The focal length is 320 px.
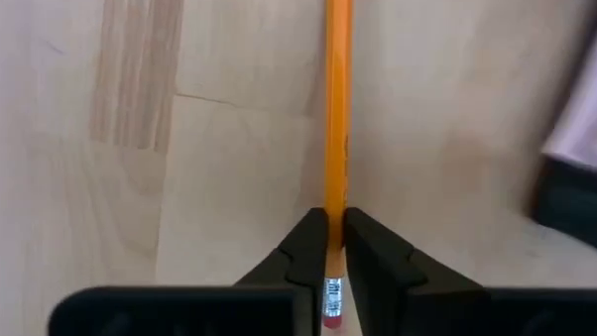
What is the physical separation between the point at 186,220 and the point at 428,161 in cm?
8.5

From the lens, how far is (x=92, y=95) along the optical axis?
10.3 cm

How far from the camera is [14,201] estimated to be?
11.0 centimetres

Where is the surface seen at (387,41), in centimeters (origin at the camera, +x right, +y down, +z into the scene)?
(2.8, -4.0, 10.0)

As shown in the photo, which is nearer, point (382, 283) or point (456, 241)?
point (382, 283)

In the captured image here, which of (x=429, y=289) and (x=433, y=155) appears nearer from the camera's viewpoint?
(x=429, y=289)

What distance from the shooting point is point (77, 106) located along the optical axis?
10.4 centimetres

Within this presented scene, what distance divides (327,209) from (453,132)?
0.164 feet

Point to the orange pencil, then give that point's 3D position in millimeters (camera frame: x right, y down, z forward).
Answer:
[337,135], at (11, -10, 94)

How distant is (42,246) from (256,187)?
0.08 m

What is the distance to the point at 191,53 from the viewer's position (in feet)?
0.33

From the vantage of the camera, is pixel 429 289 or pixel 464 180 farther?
pixel 464 180

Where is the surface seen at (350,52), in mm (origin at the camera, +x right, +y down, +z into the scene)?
(15, -34, 95)

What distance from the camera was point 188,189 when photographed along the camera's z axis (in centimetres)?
11.0

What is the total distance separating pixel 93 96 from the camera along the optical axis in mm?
103

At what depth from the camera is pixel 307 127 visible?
0.346 feet

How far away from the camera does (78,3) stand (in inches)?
3.83

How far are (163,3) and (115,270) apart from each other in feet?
0.30
